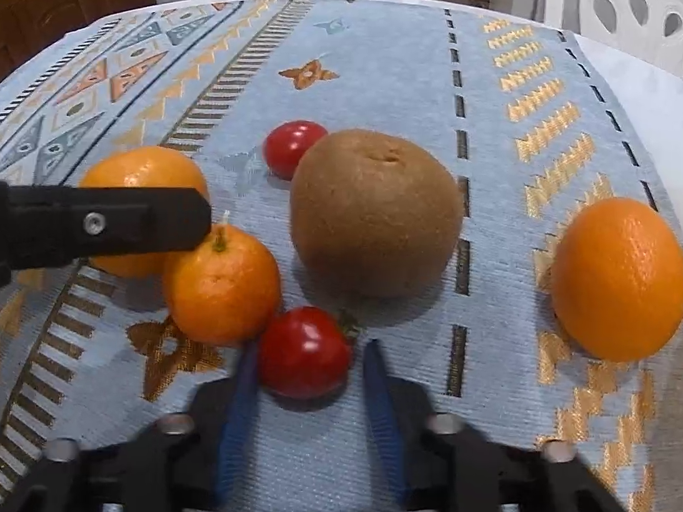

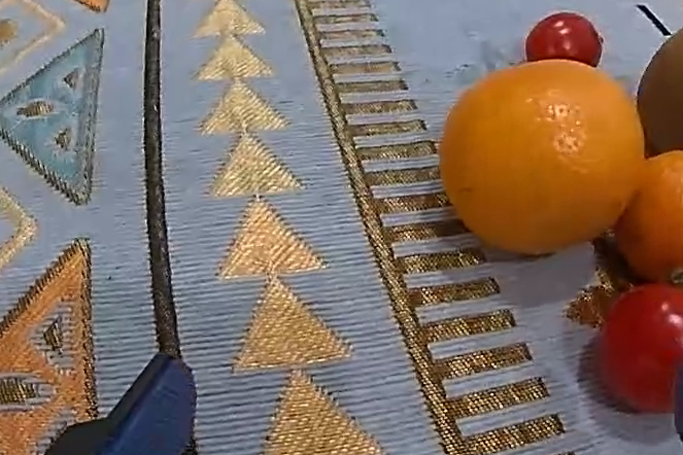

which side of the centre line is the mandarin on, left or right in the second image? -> right
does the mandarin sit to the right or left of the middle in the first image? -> left
